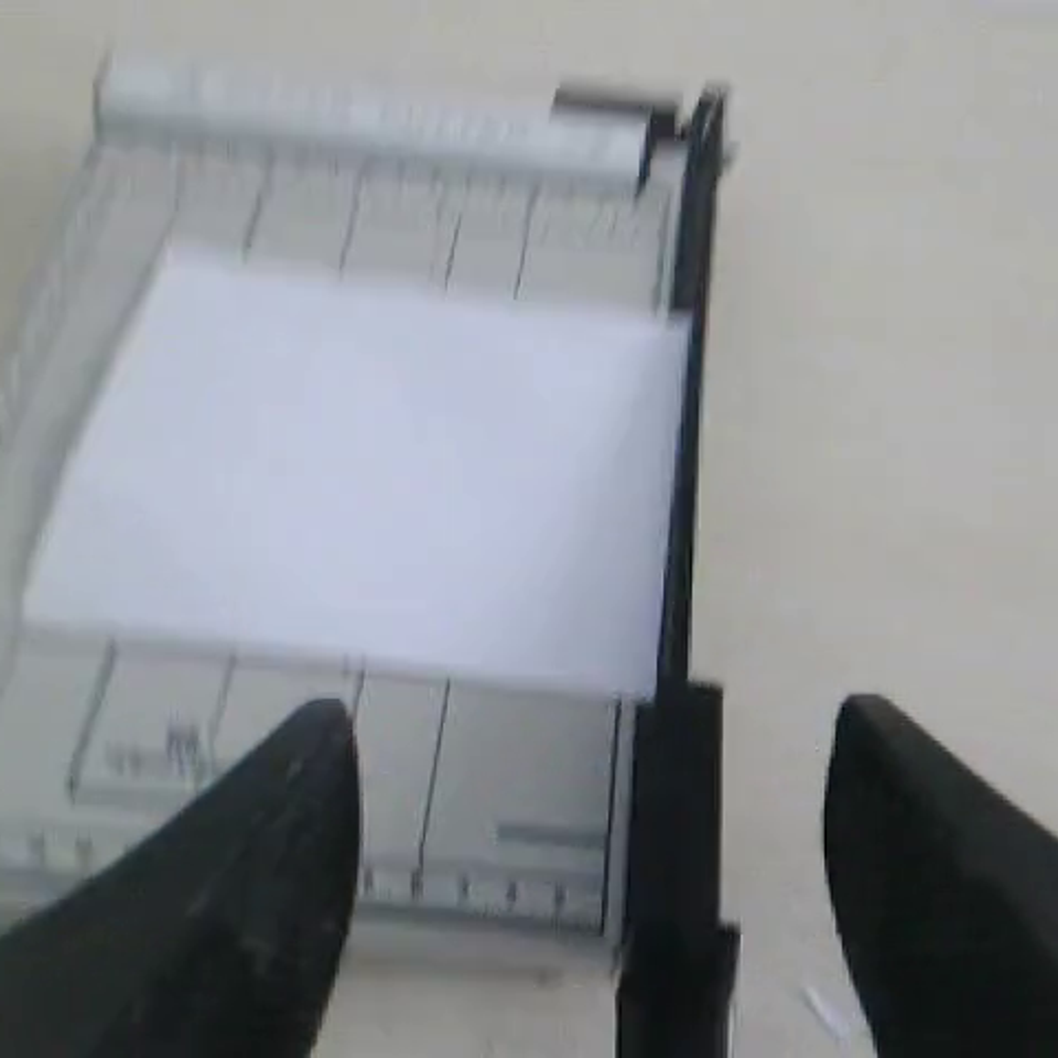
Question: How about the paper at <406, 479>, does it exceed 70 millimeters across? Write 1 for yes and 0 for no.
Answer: 1

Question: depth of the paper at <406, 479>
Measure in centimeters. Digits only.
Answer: 28.7

